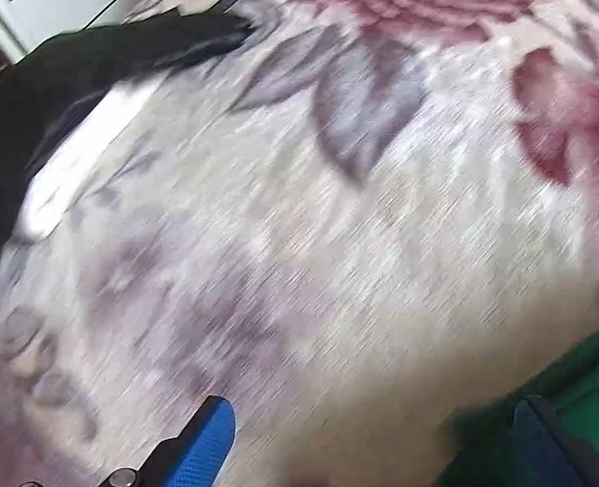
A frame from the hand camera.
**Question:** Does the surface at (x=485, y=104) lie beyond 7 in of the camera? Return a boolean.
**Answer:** true

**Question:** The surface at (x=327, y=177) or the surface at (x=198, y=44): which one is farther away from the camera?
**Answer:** surface at (x=198, y=44)

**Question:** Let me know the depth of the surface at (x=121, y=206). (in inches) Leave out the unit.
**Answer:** 13.6

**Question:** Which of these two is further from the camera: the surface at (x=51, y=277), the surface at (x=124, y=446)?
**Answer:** surface at (x=51, y=277)

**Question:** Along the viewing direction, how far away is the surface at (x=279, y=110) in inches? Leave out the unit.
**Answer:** 13.8

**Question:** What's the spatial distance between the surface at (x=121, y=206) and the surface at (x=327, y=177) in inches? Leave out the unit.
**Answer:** 7.9

